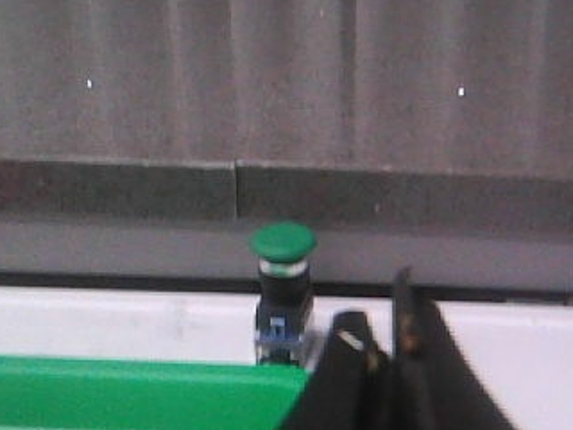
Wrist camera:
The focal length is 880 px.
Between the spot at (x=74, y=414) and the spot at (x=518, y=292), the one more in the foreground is the spot at (x=74, y=414).
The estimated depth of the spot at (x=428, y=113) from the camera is 65 centimeters.
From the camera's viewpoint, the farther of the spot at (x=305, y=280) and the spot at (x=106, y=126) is the spot at (x=106, y=126).
